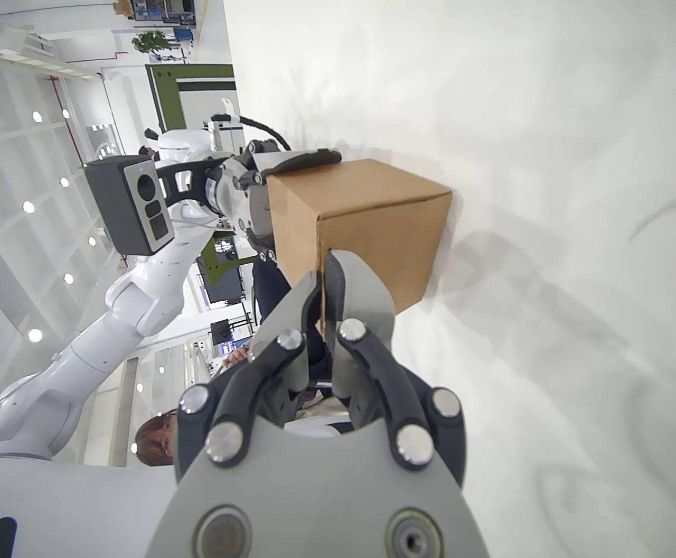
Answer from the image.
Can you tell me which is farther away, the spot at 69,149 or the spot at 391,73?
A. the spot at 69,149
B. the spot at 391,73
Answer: A
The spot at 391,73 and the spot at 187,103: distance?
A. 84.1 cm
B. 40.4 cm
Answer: A
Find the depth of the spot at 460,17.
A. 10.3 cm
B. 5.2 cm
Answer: A
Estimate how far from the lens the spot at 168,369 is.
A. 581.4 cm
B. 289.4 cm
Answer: A
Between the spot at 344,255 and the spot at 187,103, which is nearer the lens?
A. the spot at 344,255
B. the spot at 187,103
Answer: A
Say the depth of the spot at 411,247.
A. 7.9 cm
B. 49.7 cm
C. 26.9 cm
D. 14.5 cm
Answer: D
